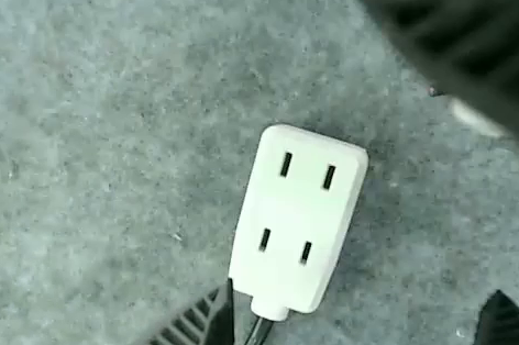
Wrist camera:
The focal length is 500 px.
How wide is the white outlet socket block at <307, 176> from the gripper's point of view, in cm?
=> 2.7
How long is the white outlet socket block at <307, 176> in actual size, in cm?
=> 5.2
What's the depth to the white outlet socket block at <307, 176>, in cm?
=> 12.5
